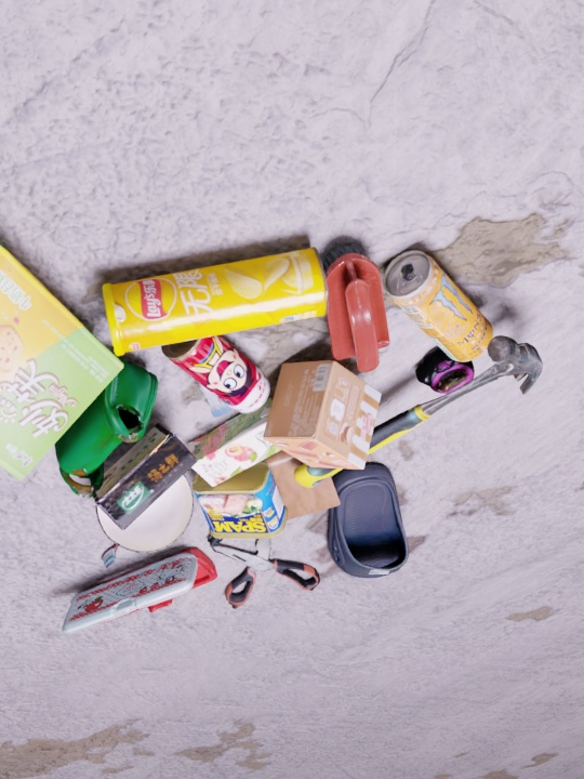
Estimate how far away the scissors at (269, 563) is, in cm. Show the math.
Opposite edges: (209, 537), (320, 581)
Actual size parallel to the image plane ≈ 17.4 cm
Size in pixels = √((320 - 209)² + (581 - 537)²) = 119 px
Focal length ≈ 990 px
Depth = focal length · actual size / size in pixels = 990 · 17.4 / 119 = 144.8 cm
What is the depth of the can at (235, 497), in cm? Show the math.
Opposite edges: (196, 500), (282, 500)
Actual size parallel to the image plane ≈ 10.6 cm
Size in pixels = 282 - 196 = 86 px
Depth = focal length · actual size / size in pixels = 990 · 10.6 / 86 = 122.0 cm
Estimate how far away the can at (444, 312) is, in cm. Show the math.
Opposite edges: (392, 258), (485, 352)
Actual size parallel to the image plane ≈ 13.9 cm
Size in pixels = √((485 - 392)² + (352 - 258)²) = 132 px
Depth = focal length · actual size / size in pixels = 990 · 13.9 / 132 = 104.2 cm
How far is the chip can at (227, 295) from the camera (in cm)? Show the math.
Opposite edges: (107, 320), (324, 280)
Actual size parallel to the image plane ≈ 21.6 cm
Size in pixels = √((324 - 107)² + (320 - 280)²) = 221 px
Depth = focal length · actual size / size in pixels = 990 · 21.6 / 221 = 96.8 cm
